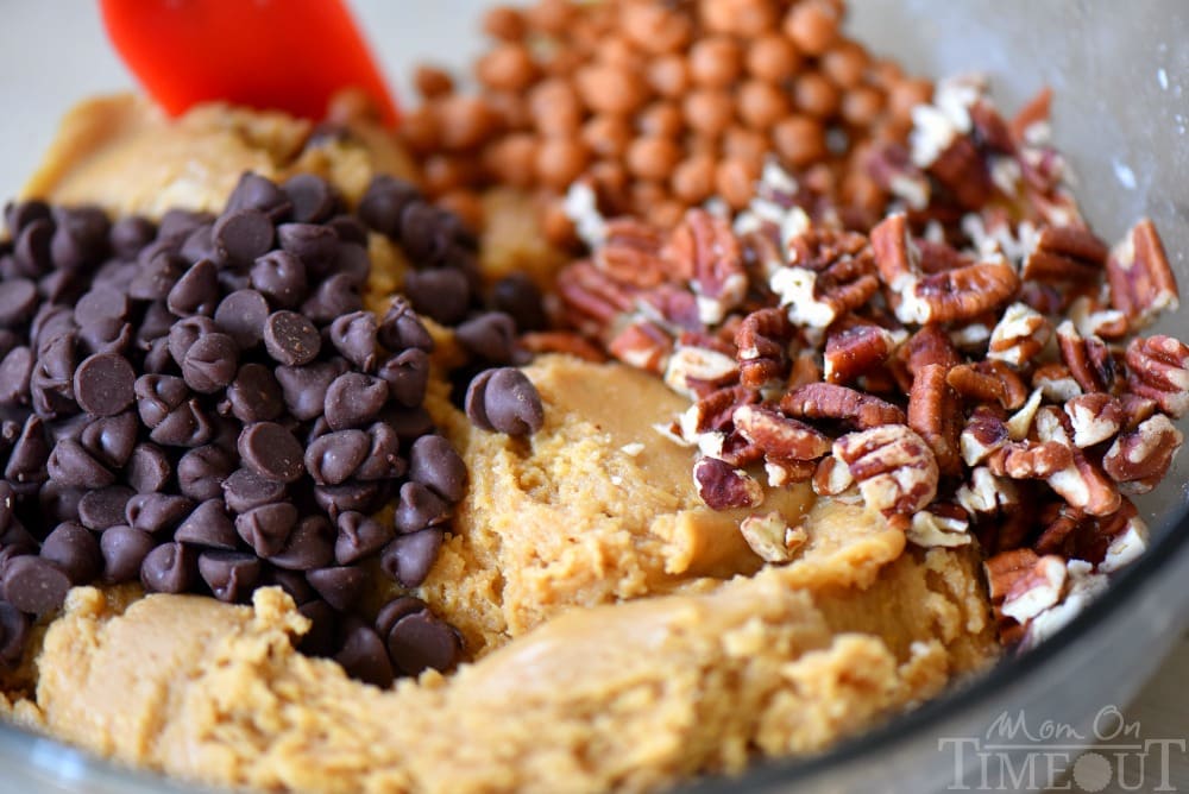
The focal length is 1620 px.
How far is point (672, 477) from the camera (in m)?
0.202
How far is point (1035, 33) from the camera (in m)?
0.246
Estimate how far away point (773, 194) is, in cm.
24.1
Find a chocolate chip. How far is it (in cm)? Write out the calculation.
Position in the image: (504, 402)
Edge pixels: (467, 389), (543, 417)
Size in pixels = √((543 − 467)² + (417 − 389)²) = 81 px
Real size ≈ 1.0 cm
Depth = focal length × real size ÷ size in pixels = 1620 × 1.0 ÷ 81 = 20.0 cm
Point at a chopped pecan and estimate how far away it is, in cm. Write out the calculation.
Position in the image: (840, 405)
Edge pixels: (781, 397), (904, 415)
Size in pixels = √((904 − 781)² + (415 − 397)²) = 124 px
Real size ≈ 1.5 cm
Depth = focal length × real size ÷ size in pixels = 1620 × 1.5 ÷ 124 = 19.6 cm
